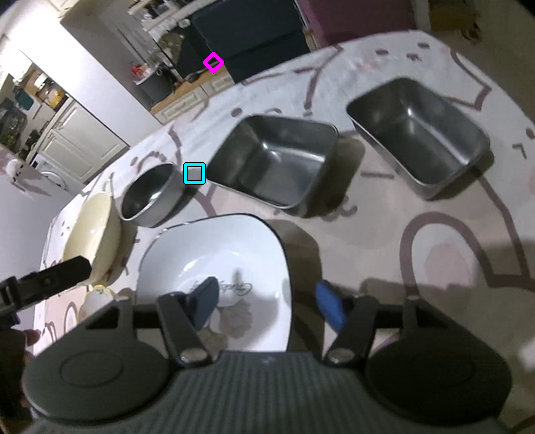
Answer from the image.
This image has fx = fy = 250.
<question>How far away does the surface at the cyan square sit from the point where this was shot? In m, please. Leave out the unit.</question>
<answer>0.359</answer>
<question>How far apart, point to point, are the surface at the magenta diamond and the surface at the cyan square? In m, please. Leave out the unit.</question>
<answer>1.816</answer>
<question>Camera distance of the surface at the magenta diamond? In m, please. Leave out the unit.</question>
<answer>1.647</answer>
